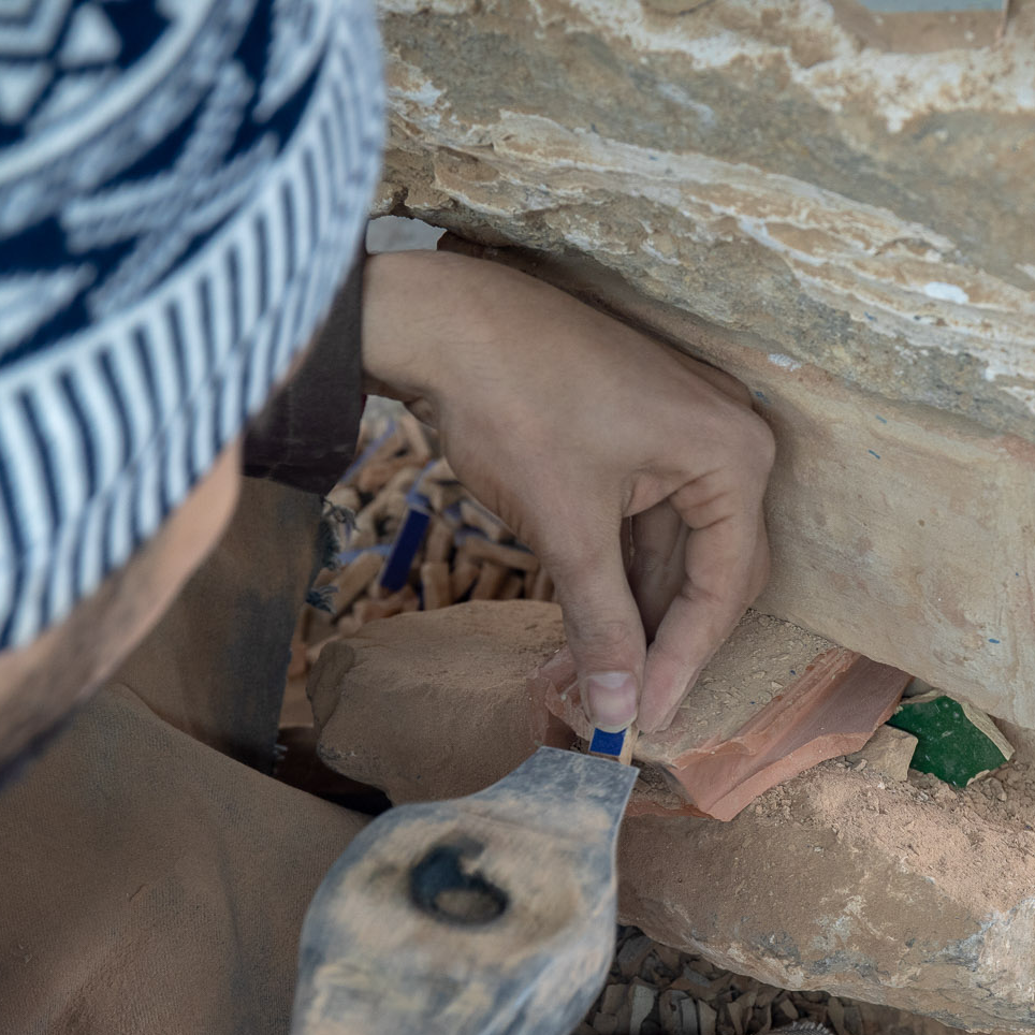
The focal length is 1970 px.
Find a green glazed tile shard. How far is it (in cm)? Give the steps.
Location: (951, 739)
Edge pixels: (898, 708), (1000, 768)
Size in pixels = √((1000 − 898)² + (768 − 708)²) = 118 px
Physical size ≈ 4.2 cm
Distance = focal length × physical size / size in pixels = 1970 × 4.2 / 118 = 70.1 cm
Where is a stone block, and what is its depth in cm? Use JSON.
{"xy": [933, 860], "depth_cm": 67.0}
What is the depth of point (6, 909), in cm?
66.5
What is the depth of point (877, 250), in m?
0.56
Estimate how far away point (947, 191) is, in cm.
53.2
